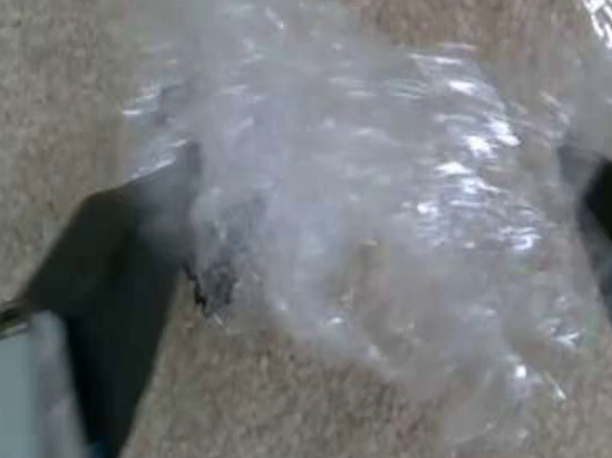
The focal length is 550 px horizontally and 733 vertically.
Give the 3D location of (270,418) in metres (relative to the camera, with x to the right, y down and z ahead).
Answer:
(-0.009, 0.037, 0.148)

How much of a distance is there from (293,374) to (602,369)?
9.0cm

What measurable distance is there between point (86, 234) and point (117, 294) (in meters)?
0.01

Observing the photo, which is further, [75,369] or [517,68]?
[517,68]

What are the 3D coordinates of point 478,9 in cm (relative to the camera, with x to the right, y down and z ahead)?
(5.4, -5.1, 16.3)

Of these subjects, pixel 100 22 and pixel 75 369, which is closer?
pixel 75 369

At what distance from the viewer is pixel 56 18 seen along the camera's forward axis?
0.507 ft

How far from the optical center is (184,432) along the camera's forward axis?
0.15 meters

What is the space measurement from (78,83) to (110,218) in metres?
0.07

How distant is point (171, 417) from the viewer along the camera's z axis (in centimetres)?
14.7

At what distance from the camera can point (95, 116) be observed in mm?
152

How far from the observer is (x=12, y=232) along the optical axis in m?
0.15

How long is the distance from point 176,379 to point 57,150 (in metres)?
0.06

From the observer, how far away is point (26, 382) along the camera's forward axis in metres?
0.07

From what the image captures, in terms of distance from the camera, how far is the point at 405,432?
0.496 ft

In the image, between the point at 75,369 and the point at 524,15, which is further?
the point at 524,15

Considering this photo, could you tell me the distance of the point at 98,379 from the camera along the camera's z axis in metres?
0.09
